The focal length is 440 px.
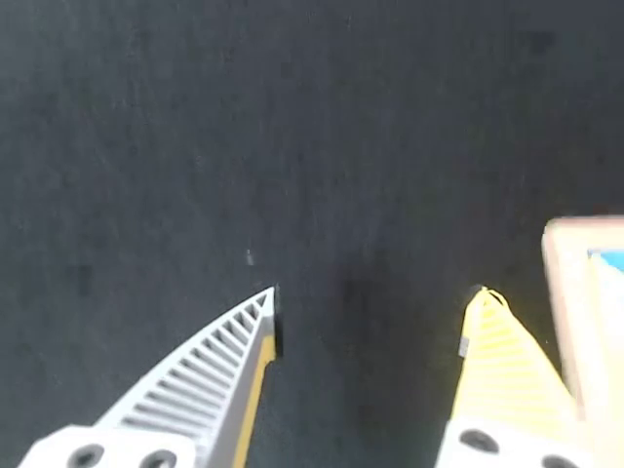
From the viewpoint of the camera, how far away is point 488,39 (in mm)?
185

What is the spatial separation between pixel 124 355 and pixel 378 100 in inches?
5.53

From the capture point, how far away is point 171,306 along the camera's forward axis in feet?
0.555

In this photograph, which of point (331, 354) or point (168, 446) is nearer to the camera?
point (168, 446)

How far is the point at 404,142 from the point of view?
17.7 centimetres

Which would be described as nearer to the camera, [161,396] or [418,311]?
[161,396]

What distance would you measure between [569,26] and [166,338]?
204mm

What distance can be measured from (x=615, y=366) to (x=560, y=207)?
57 mm

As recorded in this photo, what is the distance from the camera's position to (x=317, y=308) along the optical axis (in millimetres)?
164

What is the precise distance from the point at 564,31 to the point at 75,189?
212 millimetres

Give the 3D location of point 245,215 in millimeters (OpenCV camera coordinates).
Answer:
(-23, -5, 175)

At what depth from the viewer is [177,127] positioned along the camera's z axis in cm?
18.7

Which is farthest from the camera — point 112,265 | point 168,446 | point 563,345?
point 112,265

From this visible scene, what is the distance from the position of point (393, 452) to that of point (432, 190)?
95mm

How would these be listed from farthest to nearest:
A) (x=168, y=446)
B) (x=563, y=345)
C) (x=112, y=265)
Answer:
(x=112, y=265) > (x=563, y=345) > (x=168, y=446)

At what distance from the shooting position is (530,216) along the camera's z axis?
0.544ft

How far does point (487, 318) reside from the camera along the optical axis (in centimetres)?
11.4

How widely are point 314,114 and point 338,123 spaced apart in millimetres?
11

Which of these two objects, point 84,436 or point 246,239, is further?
point 246,239

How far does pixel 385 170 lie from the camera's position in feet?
0.574

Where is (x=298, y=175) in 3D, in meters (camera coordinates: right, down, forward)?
(-0.002, -0.021, 0.177)

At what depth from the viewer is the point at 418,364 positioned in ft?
0.514

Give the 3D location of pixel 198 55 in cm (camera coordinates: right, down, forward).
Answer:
(-4.6, -7.6, 19.5)
